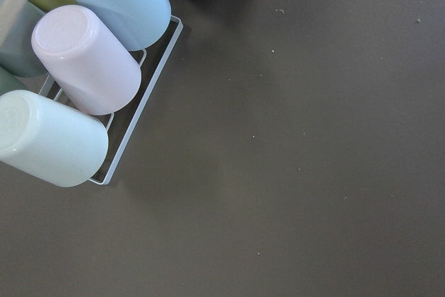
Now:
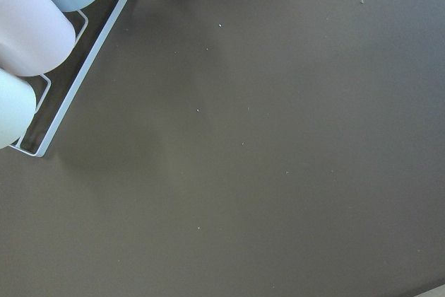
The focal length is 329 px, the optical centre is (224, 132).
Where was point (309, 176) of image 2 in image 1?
[369, 202]
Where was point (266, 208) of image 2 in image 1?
[326, 234]
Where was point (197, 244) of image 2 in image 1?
[258, 269]
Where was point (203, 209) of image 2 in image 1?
[263, 235]
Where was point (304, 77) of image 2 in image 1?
[360, 100]
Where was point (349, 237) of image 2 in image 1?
[413, 264]
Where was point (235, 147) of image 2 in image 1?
[292, 173]
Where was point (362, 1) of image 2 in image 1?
[419, 19]
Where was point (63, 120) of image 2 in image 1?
[125, 149]
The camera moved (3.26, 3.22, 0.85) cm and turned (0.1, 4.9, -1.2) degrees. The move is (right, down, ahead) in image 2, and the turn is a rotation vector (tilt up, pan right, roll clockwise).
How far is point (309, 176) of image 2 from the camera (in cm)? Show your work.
In image 1: (369, 202)
Lens distortion: small
Without the rotation = (369, 202) rotated by (-0.1, -4.9, 1.2) degrees = (335, 203)
Disparity in y = 203 − 176 = 27 px
Pixels from centre = 203 − 132 = 71 px
Depth = (focal length × move down − pixels from centre × move ahead) / disparity = (329 × 3.22 − 71 × 0.85) / 27 = (1059.38 − 60.35) / 27 = 999.03 / 27 = 37.0 cm
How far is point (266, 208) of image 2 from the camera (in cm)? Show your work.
In image 1: (326, 234)
Lens distortion: small
Without the rotation = (326, 234) rotated by (-0.1, -4.9, 1.2) degrees = (294, 234)
Disparity in x = 294 − 266 = 28 px
Pixels from centre = 294 − 224 = 70 px
Depth = (focal length × move right − pixels from centre × move ahead) / disparity = (329 × 3.26 − 70 × 0.85) / 28 = (1072.54 − 59.5) / 28 = 1013.04 / 28 = 36.2 cm
